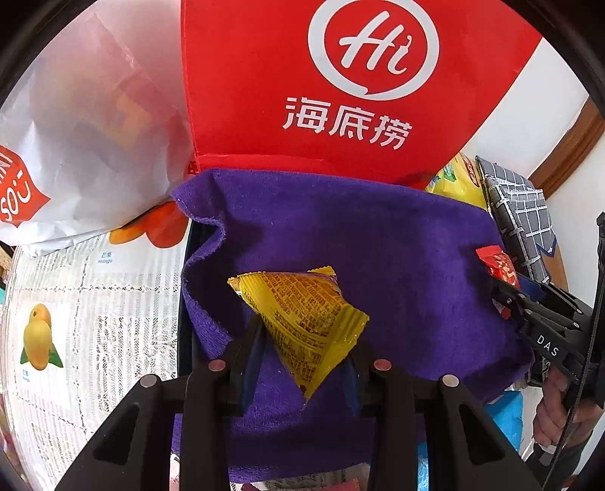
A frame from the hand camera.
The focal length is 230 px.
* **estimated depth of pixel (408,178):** 191 millimetres
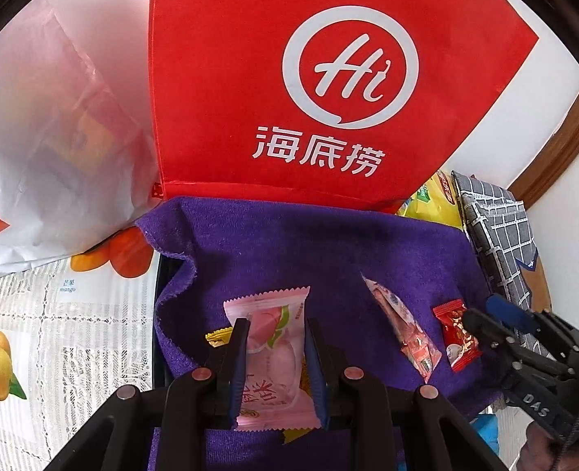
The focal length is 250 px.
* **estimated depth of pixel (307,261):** 215 millimetres
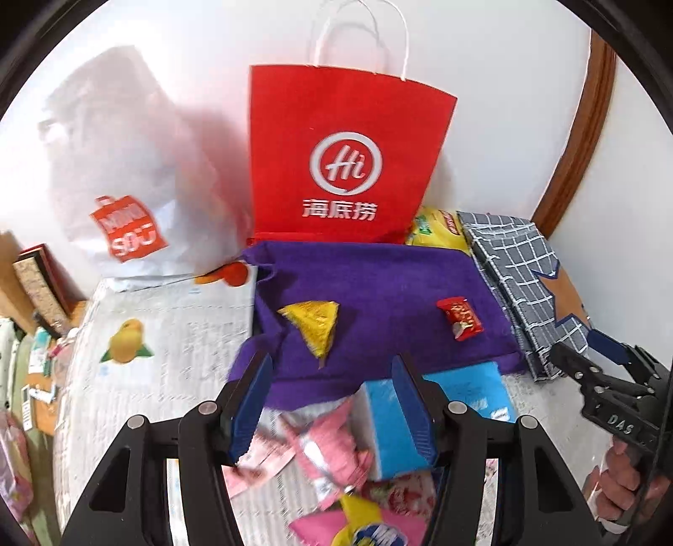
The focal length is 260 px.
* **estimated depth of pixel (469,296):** 360 millimetres
